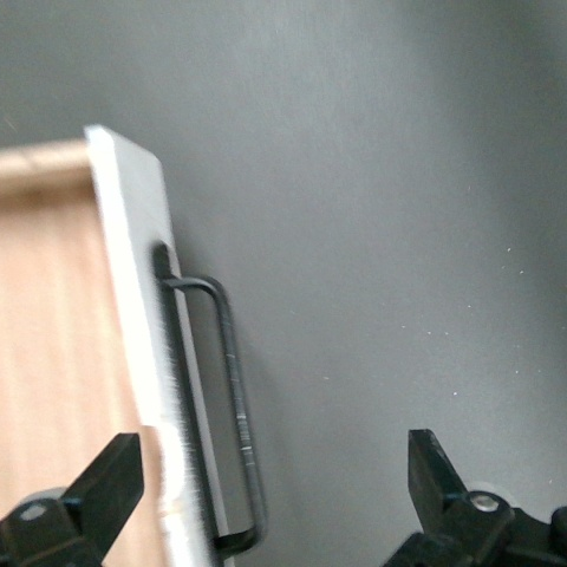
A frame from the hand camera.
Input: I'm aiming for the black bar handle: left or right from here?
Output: left
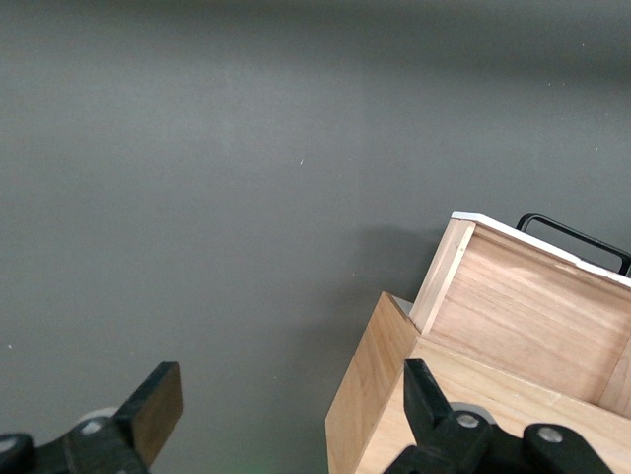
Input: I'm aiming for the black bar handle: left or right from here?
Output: right
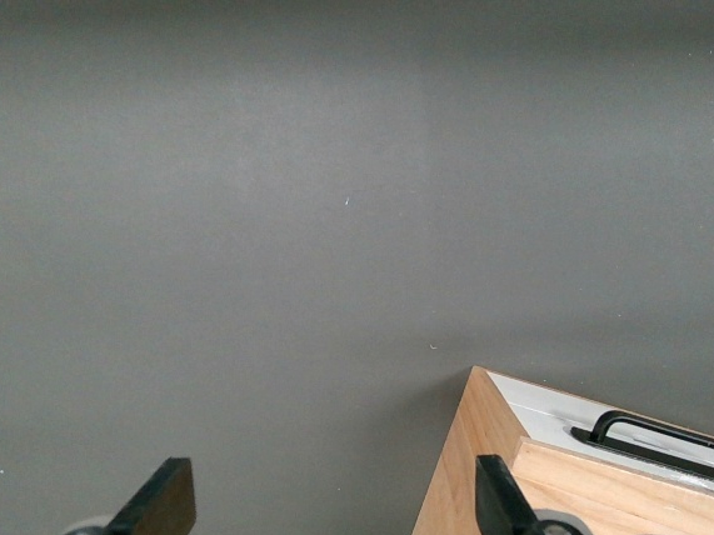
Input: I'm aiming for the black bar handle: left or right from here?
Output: right
